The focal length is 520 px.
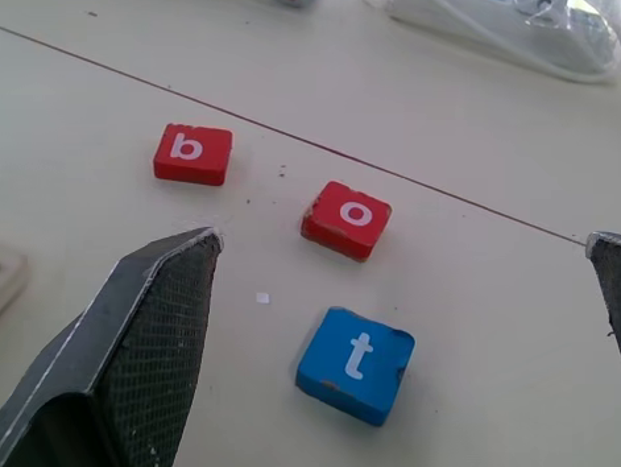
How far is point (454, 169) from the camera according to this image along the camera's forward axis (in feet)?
0.868

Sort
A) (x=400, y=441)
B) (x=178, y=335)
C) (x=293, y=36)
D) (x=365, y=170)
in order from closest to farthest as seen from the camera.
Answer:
(x=178, y=335)
(x=400, y=441)
(x=365, y=170)
(x=293, y=36)

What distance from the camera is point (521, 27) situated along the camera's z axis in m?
0.394

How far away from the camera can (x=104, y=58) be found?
0.278m

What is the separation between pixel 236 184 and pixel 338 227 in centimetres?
5.1

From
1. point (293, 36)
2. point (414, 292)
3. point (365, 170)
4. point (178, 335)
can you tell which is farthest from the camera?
point (293, 36)

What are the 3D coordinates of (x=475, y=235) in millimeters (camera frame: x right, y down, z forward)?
(73, 1, 230)

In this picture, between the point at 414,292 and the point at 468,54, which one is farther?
the point at 468,54

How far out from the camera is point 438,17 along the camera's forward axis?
0.393 meters

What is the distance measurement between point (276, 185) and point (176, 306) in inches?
6.04

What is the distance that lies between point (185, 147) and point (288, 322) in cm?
9.6

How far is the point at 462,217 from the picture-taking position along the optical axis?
23.8cm

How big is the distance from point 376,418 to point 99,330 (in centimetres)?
11.1

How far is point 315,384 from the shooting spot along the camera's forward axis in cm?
15.8

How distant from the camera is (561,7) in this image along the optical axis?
15.21 inches

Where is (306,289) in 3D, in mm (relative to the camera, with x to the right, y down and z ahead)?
(-1, 20, 190)

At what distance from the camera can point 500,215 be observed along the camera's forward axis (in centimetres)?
24.5

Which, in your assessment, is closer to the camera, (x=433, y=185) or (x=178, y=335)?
(x=178, y=335)

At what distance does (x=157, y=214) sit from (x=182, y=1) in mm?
214

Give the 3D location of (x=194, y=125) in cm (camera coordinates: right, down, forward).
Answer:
(-5.6, -5.2, 25.0)

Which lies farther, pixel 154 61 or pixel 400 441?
pixel 154 61

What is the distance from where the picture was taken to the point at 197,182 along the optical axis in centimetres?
22.1

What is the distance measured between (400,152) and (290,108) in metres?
0.063
